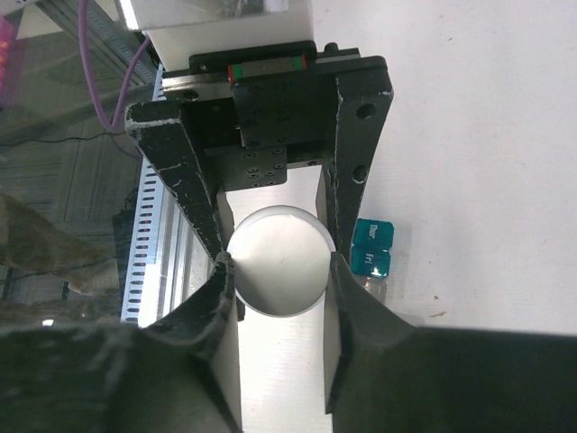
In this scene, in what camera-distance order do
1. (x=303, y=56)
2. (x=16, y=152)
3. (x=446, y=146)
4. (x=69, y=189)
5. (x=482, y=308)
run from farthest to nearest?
1. (x=16, y=152)
2. (x=69, y=189)
3. (x=446, y=146)
4. (x=482, y=308)
5. (x=303, y=56)

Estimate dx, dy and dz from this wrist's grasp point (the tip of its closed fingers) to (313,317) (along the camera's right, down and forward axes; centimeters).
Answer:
(2.6, 8.7, 22.0)

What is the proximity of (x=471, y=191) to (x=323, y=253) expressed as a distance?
0.966ft

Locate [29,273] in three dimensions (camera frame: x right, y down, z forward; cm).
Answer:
(-35.5, 7.4, 47.2)

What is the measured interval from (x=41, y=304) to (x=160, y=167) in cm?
43.4

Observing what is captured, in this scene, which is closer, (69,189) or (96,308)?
(96,308)

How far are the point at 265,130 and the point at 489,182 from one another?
0.300 meters

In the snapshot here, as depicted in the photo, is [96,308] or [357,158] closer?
[357,158]

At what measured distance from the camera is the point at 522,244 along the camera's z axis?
0.342 m

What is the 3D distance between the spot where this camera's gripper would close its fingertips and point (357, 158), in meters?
0.054

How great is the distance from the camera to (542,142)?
0.361 m

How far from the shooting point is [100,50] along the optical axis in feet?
2.047

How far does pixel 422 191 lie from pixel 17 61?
69.6 cm

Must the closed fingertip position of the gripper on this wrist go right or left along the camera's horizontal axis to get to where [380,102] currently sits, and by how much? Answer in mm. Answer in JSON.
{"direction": "right", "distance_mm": 36}

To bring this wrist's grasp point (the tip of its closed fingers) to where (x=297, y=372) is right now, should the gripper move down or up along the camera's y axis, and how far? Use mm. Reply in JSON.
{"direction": "down", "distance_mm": 140}

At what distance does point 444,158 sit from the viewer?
381 mm

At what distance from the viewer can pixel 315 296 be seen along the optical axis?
133 millimetres

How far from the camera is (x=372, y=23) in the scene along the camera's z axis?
445 mm

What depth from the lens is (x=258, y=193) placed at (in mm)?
420

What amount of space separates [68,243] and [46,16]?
1.445 ft

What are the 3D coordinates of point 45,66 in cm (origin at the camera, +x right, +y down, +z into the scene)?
(-42.2, -26.4, 60.0)

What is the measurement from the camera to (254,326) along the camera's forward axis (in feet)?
1.250

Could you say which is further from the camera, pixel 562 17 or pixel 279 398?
pixel 562 17

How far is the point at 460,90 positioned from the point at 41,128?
1.986 feet

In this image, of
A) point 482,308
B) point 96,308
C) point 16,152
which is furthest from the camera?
point 16,152

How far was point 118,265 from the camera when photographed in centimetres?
44.3

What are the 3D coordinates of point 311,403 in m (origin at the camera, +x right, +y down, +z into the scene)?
(0.022, 0.185, 0.349)
